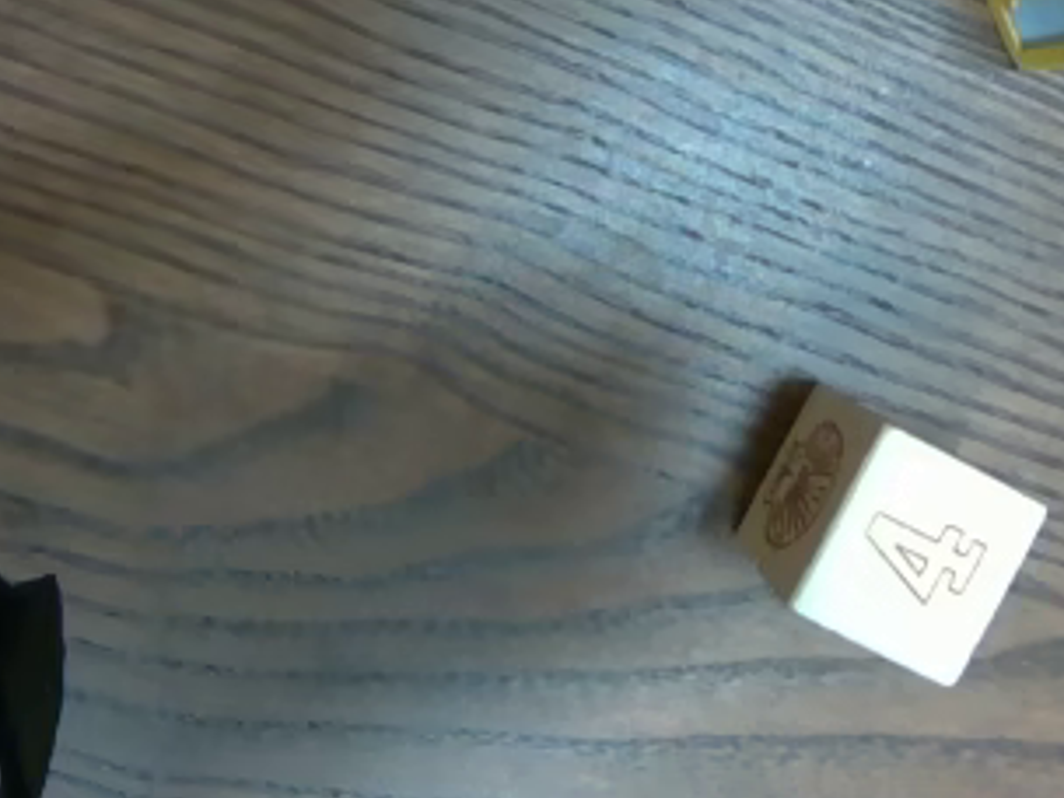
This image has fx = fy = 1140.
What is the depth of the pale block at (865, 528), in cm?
16.7
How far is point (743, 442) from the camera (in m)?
0.190
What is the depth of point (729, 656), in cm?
19.2
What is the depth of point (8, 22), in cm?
16.9
